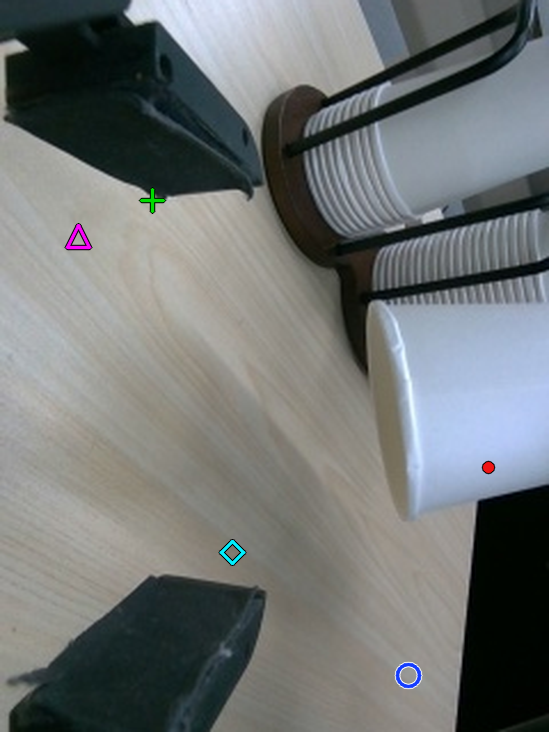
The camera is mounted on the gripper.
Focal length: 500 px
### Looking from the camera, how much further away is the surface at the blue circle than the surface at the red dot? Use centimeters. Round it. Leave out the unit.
19

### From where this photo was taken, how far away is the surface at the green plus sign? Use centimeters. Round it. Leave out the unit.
19

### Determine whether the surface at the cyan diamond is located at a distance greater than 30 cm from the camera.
nope

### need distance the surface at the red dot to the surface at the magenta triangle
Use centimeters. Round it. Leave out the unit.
15

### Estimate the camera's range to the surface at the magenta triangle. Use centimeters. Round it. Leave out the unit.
17

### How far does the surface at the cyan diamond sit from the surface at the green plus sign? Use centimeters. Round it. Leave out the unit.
15

